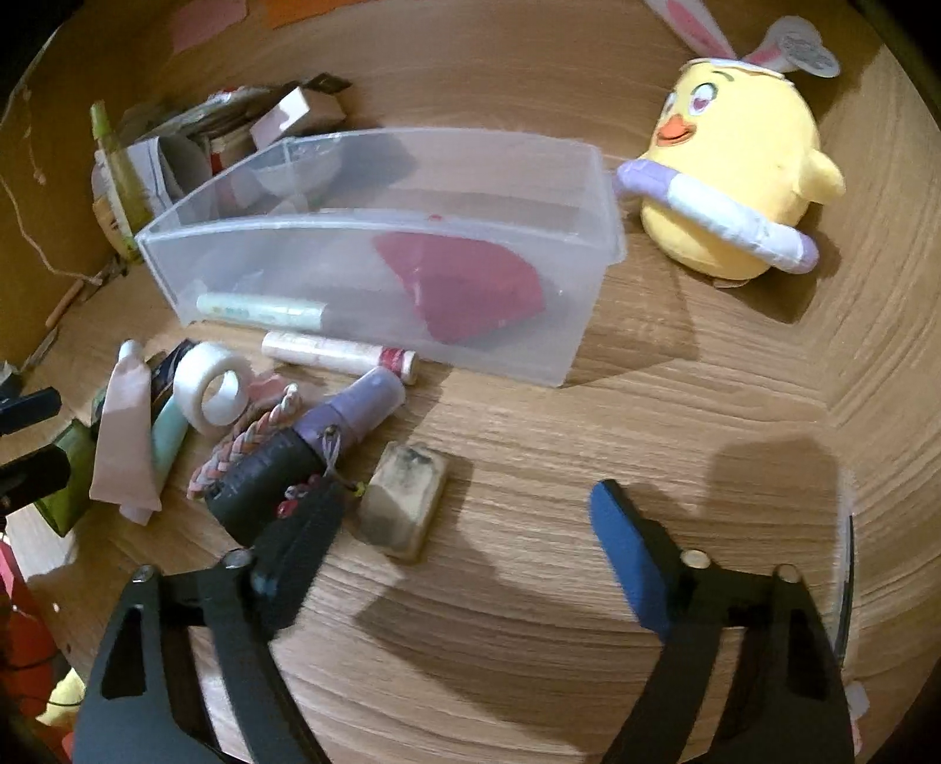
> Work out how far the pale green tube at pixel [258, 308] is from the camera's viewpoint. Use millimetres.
172 millimetres
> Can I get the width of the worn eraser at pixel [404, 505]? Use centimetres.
2.7 centimetres
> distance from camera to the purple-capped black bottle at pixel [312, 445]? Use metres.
0.120 metres
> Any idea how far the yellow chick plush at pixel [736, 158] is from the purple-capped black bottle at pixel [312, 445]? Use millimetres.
261 millimetres
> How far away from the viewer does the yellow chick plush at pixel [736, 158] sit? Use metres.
0.132 metres
